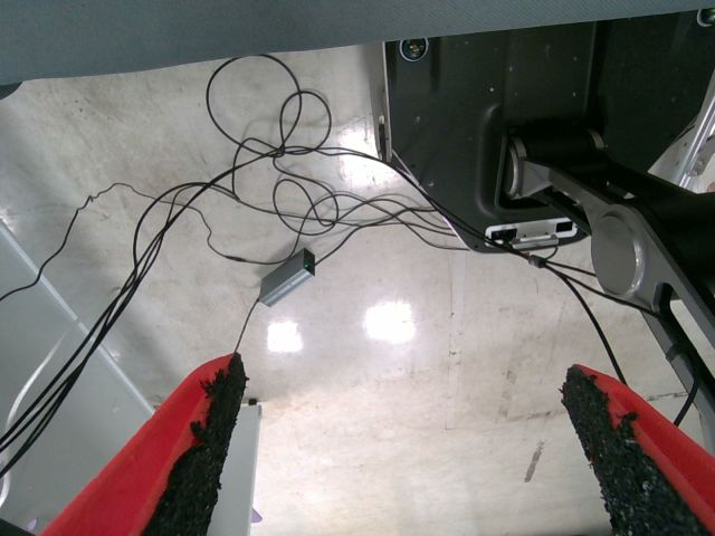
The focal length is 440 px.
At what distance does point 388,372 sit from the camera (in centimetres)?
194.9

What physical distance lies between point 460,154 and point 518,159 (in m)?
0.120

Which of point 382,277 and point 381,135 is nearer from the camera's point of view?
point 381,135

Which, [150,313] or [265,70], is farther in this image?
[150,313]

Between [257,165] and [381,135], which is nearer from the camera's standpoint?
[381,135]

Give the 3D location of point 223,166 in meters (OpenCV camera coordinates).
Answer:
(-0.389, -0.290, 1.196)

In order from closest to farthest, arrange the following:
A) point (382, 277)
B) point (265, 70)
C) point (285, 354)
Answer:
point (265, 70)
point (382, 277)
point (285, 354)

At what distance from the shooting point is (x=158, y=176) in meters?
1.201

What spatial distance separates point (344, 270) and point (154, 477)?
4.728 feet

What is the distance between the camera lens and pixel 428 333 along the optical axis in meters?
1.772

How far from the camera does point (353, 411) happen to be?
217.1cm

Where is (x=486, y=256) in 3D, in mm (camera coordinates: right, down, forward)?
(420, -54, 1504)

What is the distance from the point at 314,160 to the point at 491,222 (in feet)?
1.712

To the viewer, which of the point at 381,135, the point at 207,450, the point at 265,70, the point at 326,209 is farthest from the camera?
the point at 326,209

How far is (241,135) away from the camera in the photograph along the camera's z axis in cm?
113.7

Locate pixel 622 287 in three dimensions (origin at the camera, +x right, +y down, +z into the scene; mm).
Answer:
(300, 18, 501)

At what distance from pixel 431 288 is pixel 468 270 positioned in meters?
0.148

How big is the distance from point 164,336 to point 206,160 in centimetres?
82.8

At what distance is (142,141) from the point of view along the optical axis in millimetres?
1126

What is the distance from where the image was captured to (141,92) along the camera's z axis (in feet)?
3.424

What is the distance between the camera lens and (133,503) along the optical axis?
61 millimetres

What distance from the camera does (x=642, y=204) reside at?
0.489 metres

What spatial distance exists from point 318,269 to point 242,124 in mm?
553
